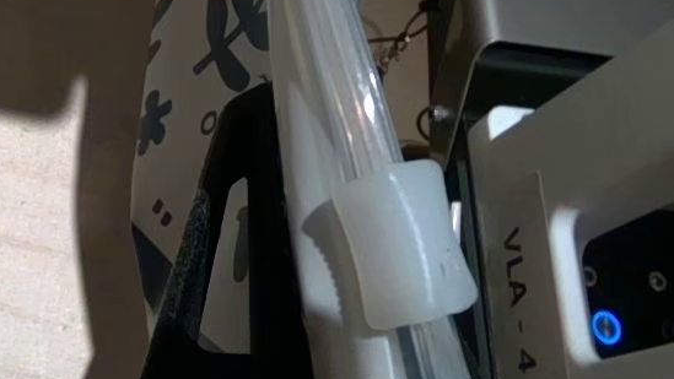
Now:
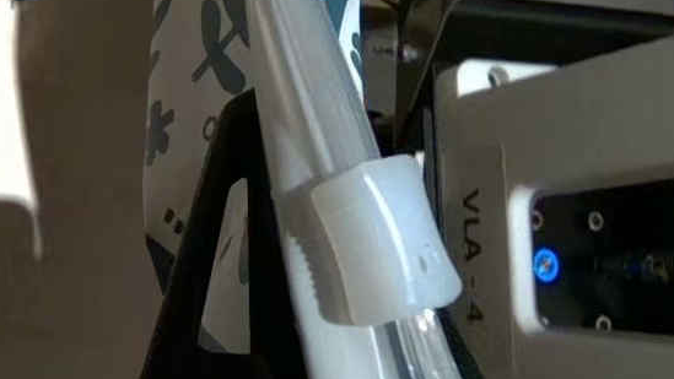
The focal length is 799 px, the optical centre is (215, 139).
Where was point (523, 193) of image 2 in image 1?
[564, 215]
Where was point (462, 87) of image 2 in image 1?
[493, 130]
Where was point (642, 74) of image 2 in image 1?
[667, 51]
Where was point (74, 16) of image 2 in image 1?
out of view
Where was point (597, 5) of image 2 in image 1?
hidden
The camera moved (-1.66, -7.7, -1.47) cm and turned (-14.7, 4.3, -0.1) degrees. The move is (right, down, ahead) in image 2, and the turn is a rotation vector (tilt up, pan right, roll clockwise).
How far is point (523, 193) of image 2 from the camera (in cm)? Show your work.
Match in image 1: (564, 215)
Lens distortion: small
Without the rotation = (564, 215) rotated by (14.7, -4.3, 0.1) degrees = (497, 10)
Parallax in y = 10 - 193 = -183 px
Pixels from centre = 10 - 139 = -129 px
Depth = (focal length * move down - pixels from centre * move ahead) / parallax = (799 * (-7.7) - (-129) * (-1.47)) / (-183) = (-6152.3 - 189.63) / (-183) = -6341.93 / (-183) = 34.7 cm
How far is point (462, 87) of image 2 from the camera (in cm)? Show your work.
Match in image 1: (493, 130)
Lens distortion: small
Without the rotation = (493, 130) rotated by (14.7, -4.3, 0.1) degrees = (436, -77)
Parallax in y = -77 - 87 = -164 px
Pixels from centre = -77 - 139 = -216 px
Depth = (focal length * move down - pixels from centre * move ahead) / parallax = (799 * (-7.7) - (-216) * (-1.47)) / (-164) = (-6152.3 - 317.52) / (-164) = -6469.82 / (-164) = 39.5 cm
